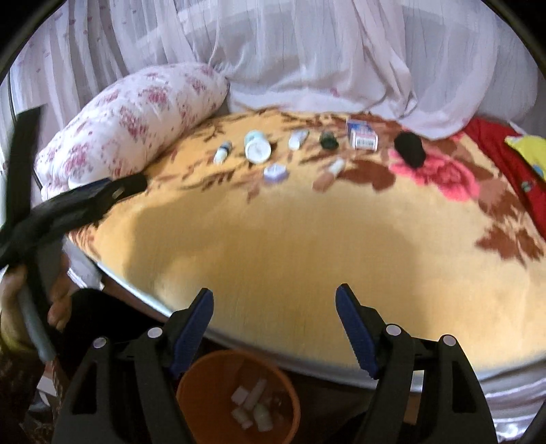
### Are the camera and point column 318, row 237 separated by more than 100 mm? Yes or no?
Yes.

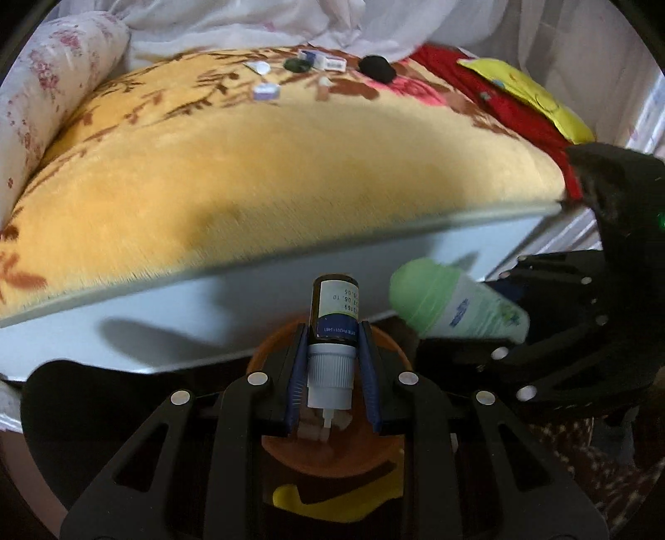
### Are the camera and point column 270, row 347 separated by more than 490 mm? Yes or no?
No.

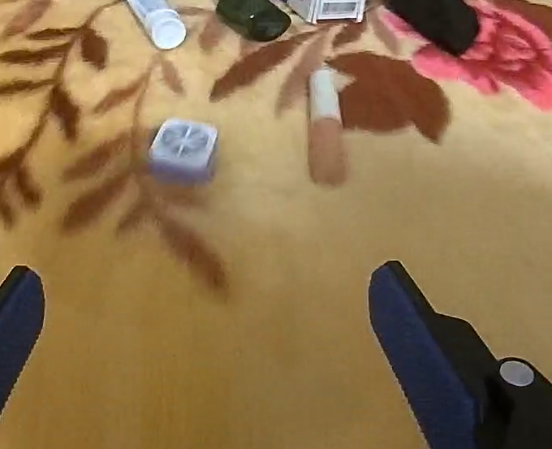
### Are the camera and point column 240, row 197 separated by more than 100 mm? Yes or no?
Yes.

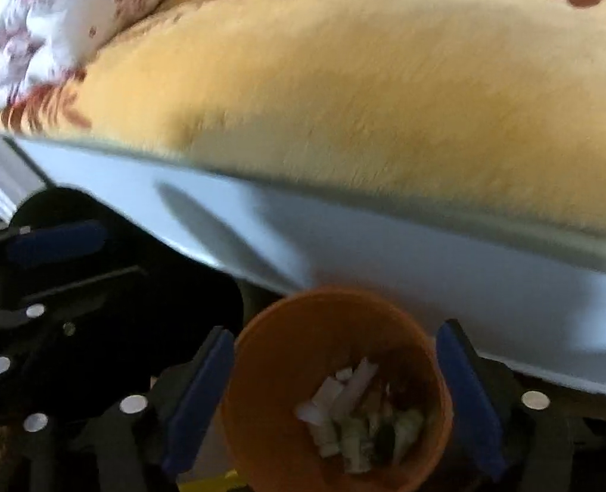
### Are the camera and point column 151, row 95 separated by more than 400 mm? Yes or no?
No.

